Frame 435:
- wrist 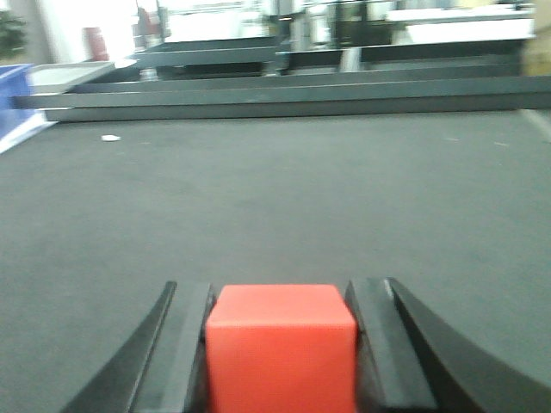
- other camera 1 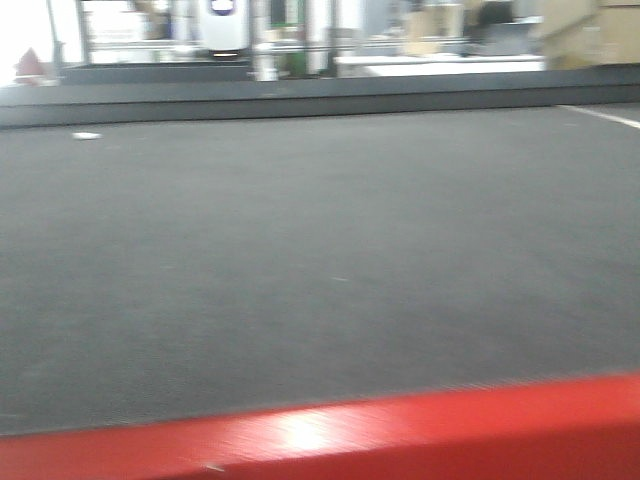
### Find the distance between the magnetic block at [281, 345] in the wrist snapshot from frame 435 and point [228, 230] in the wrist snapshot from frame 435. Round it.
Looks like 0.56 m.

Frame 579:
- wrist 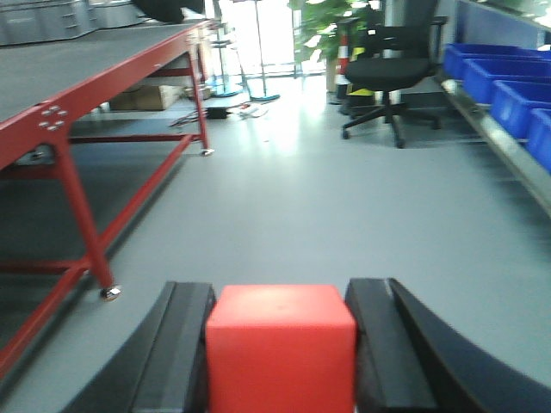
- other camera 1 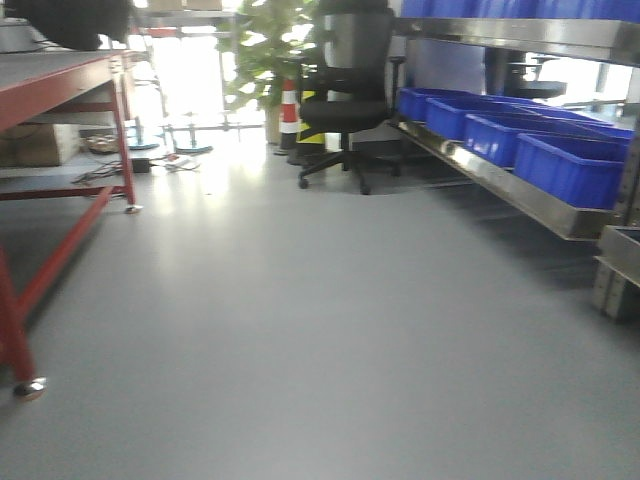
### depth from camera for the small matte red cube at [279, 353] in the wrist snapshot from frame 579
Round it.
It's roughly 0.09 m from the lens.

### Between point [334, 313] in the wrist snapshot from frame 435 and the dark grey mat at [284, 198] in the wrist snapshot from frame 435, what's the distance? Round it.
It comes to 0.62 m.

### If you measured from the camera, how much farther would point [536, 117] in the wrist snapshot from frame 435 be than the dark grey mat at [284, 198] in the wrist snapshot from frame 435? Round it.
0.20 m.

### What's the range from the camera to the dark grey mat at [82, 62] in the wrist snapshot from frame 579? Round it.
1.82 m, roughly.

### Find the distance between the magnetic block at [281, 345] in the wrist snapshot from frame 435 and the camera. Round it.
Roughly 0.10 m from the viewpoint.

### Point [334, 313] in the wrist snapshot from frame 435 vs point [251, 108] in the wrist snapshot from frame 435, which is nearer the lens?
Point [334, 313] in the wrist snapshot from frame 435 sits closer.

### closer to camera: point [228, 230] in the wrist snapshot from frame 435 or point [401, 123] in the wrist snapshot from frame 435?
Should be point [228, 230] in the wrist snapshot from frame 435.

